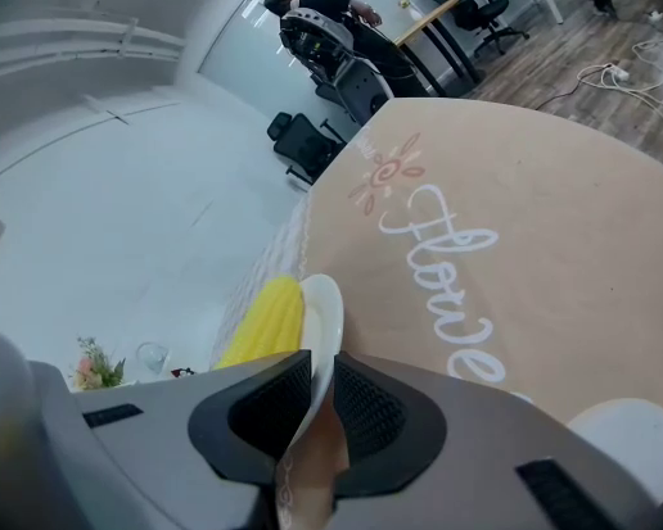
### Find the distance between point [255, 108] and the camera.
176.9 centimeters

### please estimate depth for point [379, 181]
18.7 centimeters

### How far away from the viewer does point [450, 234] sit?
9.9 centimeters

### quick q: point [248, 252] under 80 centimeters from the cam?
No

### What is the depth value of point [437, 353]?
7.8 centimeters

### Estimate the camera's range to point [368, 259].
14.7 centimeters

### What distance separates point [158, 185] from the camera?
79.2 centimeters

